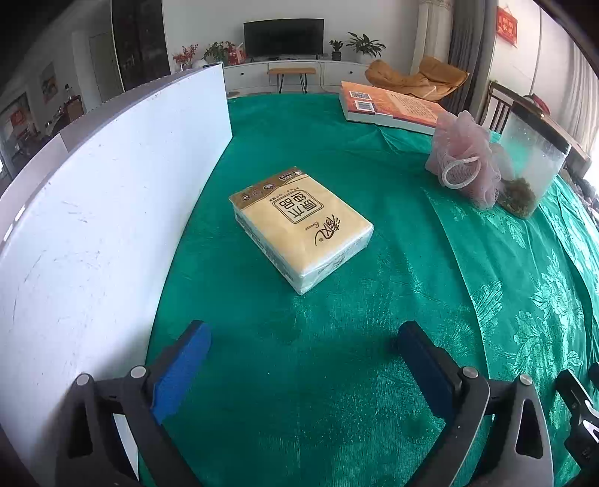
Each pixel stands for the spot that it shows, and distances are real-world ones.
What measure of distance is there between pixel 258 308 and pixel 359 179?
13.9cm

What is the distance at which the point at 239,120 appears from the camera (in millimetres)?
283

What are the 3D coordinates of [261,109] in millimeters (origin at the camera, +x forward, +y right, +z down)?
(309, -67, -234)

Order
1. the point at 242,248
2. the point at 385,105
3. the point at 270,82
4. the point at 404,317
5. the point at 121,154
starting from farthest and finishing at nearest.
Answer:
the point at 270,82, the point at 385,105, the point at 242,248, the point at 404,317, the point at 121,154

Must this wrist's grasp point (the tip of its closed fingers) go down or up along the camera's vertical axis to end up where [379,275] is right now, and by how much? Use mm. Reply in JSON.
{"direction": "up", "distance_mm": 24}

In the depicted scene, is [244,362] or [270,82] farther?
[270,82]

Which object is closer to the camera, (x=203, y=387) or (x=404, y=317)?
(x=203, y=387)

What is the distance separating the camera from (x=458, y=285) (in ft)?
0.419

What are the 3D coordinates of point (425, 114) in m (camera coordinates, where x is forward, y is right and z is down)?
(0.276, 0.194, -0.226)

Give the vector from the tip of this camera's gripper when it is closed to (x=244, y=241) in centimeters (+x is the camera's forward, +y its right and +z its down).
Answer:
(1.7, -3.8, -4.5)

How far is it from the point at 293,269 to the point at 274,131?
217mm

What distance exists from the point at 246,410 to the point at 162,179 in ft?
0.456

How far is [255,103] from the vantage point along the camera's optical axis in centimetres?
33.2

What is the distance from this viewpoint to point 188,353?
0.083m

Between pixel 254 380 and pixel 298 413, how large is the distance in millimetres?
26

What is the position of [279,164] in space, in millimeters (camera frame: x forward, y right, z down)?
(203, -22, -86)

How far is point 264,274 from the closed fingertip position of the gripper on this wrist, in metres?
0.033

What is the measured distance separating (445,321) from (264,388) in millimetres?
107

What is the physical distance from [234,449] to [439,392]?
0.092m

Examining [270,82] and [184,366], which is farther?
[270,82]

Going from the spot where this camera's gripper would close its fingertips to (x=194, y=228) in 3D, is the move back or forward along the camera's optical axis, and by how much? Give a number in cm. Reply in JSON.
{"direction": "forward", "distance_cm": 2.5}

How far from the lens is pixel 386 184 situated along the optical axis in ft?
0.614

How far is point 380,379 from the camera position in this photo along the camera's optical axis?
9.8 cm

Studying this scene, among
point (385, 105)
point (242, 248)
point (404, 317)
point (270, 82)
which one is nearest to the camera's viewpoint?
point (404, 317)

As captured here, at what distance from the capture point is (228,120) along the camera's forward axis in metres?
0.225

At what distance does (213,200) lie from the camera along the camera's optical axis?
0.174 metres

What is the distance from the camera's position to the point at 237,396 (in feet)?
0.302
